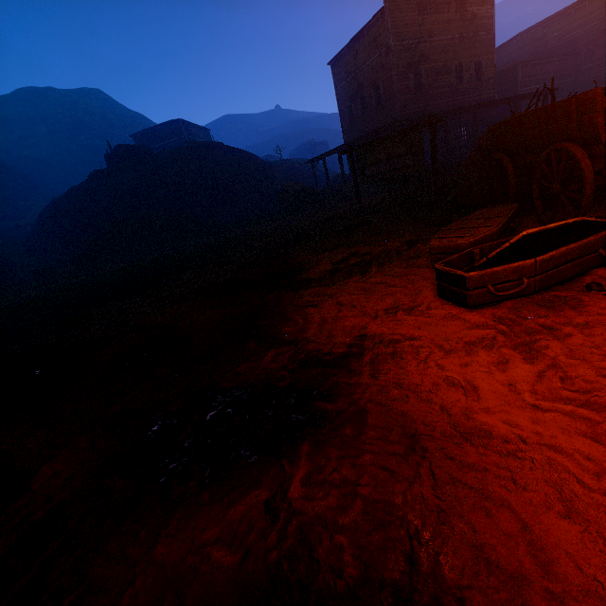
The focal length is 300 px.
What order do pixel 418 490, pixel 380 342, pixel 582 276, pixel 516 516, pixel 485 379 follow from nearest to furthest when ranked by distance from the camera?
pixel 516 516, pixel 418 490, pixel 485 379, pixel 380 342, pixel 582 276

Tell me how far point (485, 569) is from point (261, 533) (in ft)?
2.96

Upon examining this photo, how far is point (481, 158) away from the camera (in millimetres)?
6930

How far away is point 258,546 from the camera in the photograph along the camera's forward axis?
1.34 metres

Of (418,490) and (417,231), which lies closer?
(418,490)

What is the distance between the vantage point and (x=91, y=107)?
2788 inches

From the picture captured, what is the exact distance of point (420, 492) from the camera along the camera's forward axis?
1382 mm

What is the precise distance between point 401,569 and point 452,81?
1203 inches

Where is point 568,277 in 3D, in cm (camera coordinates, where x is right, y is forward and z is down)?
(249, 284, -24)

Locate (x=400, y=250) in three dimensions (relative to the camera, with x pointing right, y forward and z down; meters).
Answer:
(1.62, 5.04, -0.87)

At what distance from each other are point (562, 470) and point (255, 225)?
1914cm

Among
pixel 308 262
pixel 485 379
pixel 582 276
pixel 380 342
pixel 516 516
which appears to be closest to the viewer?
pixel 516 516

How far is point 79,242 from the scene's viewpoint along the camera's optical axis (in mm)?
23359

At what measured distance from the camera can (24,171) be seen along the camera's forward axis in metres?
51.4

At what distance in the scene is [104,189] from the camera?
2770 cm

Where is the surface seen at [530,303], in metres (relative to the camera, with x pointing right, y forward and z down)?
(2.01, 2.68, 0.00)

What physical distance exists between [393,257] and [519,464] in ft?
12.6

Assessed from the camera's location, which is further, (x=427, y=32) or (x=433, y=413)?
(x=427, y=32)

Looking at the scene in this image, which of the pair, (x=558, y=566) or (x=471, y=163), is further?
(x=471, y=163)

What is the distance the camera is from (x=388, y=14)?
2027 cm

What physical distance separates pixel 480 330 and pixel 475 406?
2.87ft

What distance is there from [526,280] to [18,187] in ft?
219

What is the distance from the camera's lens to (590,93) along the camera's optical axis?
3.43m
